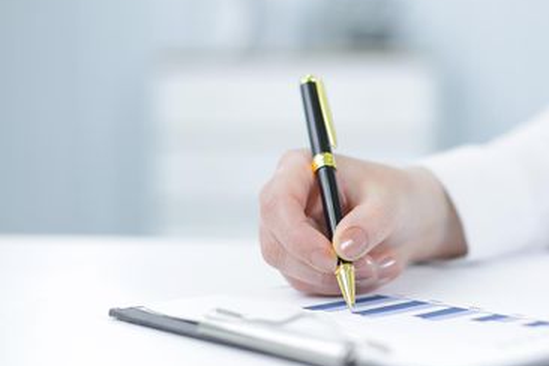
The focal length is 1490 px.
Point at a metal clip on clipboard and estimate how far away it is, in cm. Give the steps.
Position in the image: (282, 336)
Opposite edges: (200, 321), (354, 350)
Span in the image = √((354 − 200)² + (350 − 321)²) = 157 px
Physical span ≈ 7.6 cm
Distance from the camera = focal length × physical span ÷ span in the image = 1490 × 7.6 ÷ 157 = 72.1 cm
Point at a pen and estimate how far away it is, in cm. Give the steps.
Position in the image: (327, 171)
Opposite edges: (309, 75), (348, 306)
Span in the image = √((348 − 309)² + (306 − 75)²) = 234 px
Physical span ≈ 13.9 cm
Distance from the camera = focal length × physical span ÷ span in the image = 1490 × 13.9 ÷ 234 = 88.5 cm
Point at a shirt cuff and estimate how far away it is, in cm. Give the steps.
Position in the image: (486, 200)
Opposite edges: (452, 150), (519, 248)
Span in the image = √((519 − 452)² + (248 − 150)²) = 119 px
Physical span ≈ 8.1 cm
Distance from the camera = focal length × physical span ÷ span in the image = 1490 × 8.1 ÷ 119 = 101.4 cm
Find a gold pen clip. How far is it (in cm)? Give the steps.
Position in the image: (326, 111)
Opposite edges: (317, 78), (335, 147)
Span in the image = √((335 − 317)² + (147 − 78)²) = 71 px
Physical span ≈ 4.3 cm
Distance from the camera = focal length × physical span ÷ span in the image = 1490 × 4.3 ÷ 71 = 90.2 cm
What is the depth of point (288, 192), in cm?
85.6
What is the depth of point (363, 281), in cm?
85.8
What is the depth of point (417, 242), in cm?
95.1
